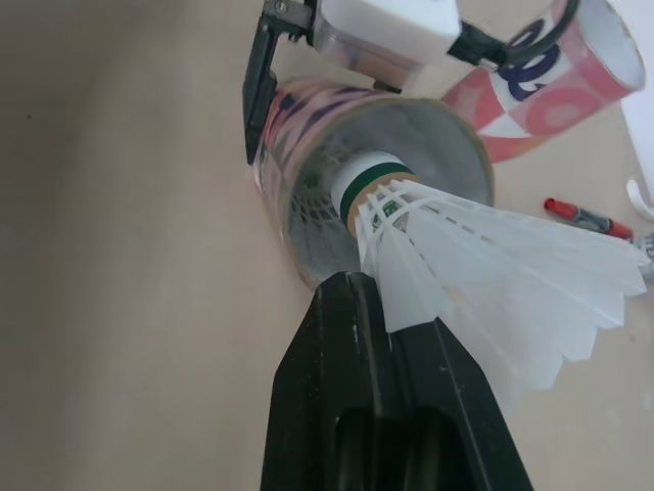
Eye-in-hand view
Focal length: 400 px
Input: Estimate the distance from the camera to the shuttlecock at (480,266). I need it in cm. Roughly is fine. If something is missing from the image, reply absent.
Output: Looking through the camera, the shuttlecock at (480,266) is about 8 cm away.
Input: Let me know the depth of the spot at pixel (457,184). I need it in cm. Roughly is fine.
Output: Looking through the camera, the spot at pixel (457,184) is about 14 cm away.
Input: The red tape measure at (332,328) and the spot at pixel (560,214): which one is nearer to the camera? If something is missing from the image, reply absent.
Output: absent
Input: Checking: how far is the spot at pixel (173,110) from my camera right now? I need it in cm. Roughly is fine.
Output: The spot at pixel (173,110) appears at a camera distance of 23 cm.
